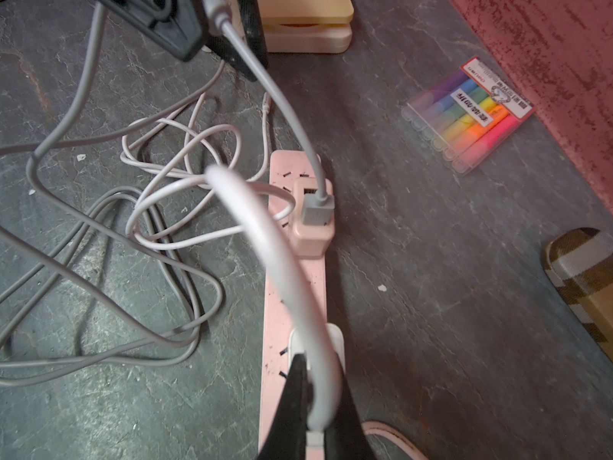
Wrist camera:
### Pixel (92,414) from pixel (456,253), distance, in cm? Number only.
30.6

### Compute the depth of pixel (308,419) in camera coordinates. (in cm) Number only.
7.2

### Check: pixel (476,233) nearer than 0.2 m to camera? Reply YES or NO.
NO

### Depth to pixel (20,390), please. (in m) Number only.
0.171

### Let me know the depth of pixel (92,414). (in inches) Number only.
6.8

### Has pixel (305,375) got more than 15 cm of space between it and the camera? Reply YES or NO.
NO

